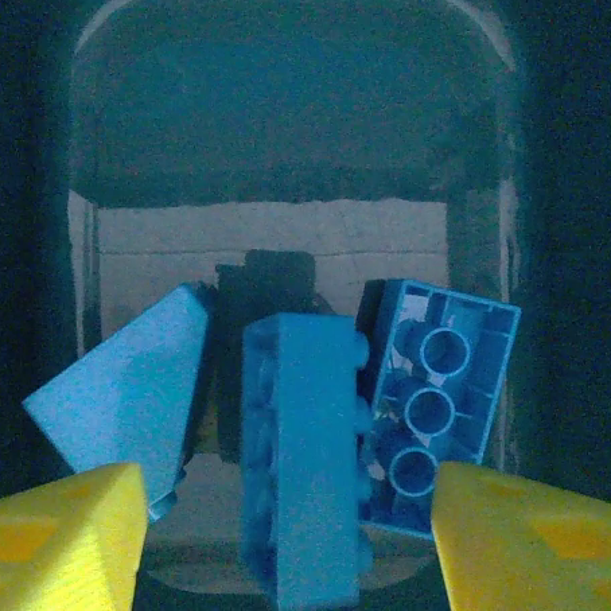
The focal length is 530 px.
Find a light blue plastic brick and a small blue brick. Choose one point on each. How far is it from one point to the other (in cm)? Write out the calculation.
Light blue plastic brick: at (119, 405), depth ≈ 12.3 cm
Small blue brick: at (432, 378), depth ≈ 13.6 cm
Difference in the image plane ≈ 7.7 cm
Depth difference = 13.6 - 12.3 = 1.3 cm
Distance = √(difference in the image plane² + depth difference²) = √(7.7² + 1.3²) = 7.8 cm
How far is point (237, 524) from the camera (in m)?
0.16
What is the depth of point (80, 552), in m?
0.07
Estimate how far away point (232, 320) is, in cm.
15.4
